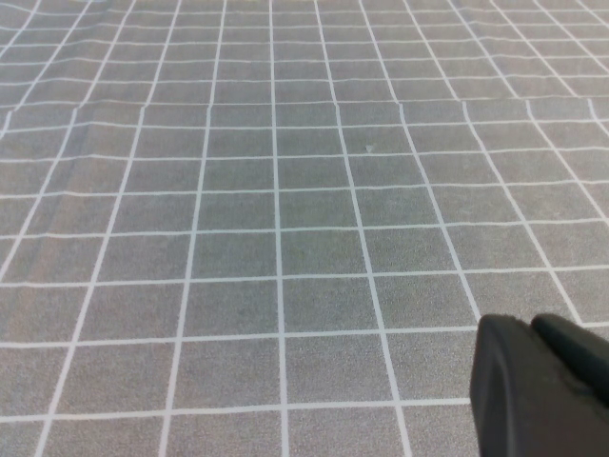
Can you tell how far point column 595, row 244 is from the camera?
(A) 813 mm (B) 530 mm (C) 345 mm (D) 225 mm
(C) 345 mm
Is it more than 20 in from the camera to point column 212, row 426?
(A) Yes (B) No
(B) No
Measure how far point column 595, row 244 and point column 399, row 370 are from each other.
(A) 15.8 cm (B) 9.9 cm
(A) 15.8 cm
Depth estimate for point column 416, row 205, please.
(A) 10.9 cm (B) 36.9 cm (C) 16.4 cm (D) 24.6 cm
(B) 36.9 cm
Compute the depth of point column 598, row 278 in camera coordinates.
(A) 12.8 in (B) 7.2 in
(A) 12.8 in
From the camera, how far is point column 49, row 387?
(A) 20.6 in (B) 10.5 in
(B) 10.5 in
